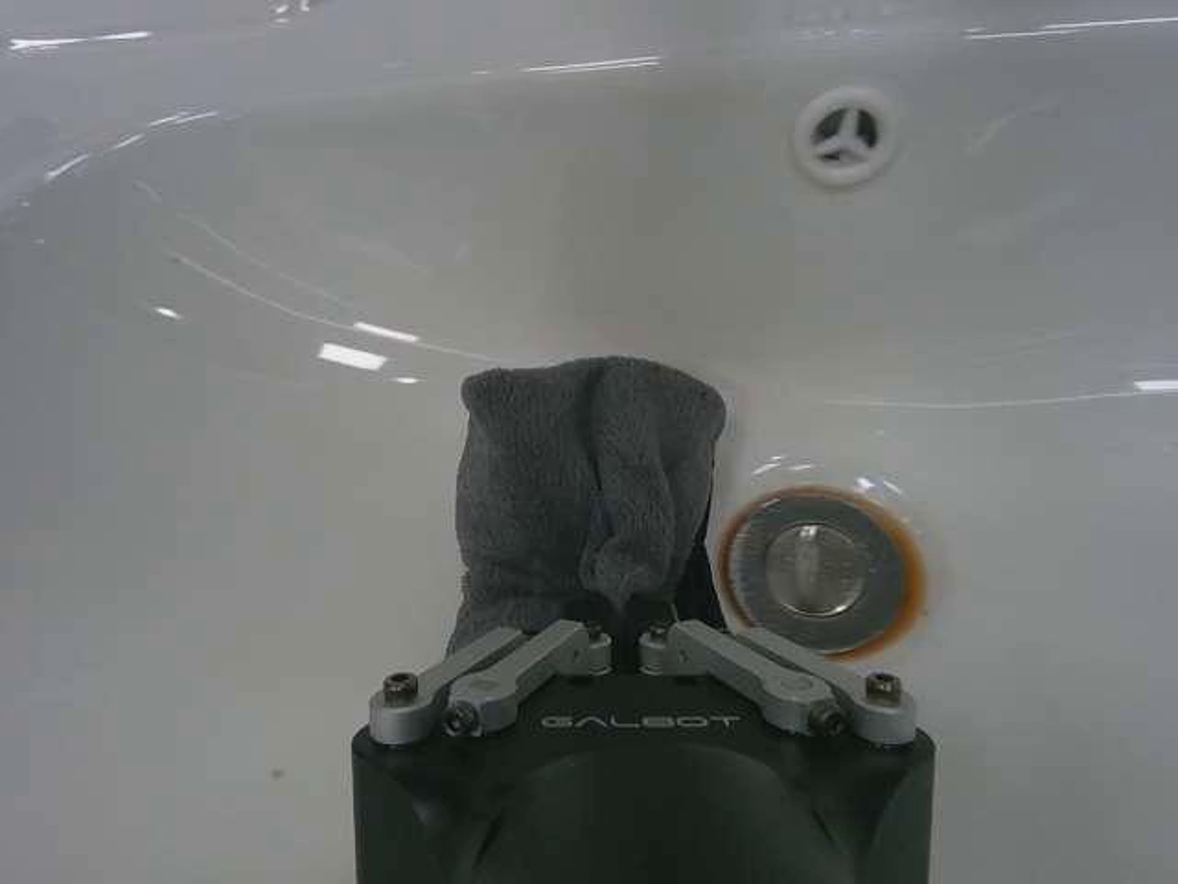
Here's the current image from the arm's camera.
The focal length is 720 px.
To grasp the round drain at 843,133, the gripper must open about 2.9 centimetres.
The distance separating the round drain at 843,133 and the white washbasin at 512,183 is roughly 10.4 centimetres.
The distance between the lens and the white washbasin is 23.8 centimetres.
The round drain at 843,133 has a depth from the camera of 20.6 centimetres.
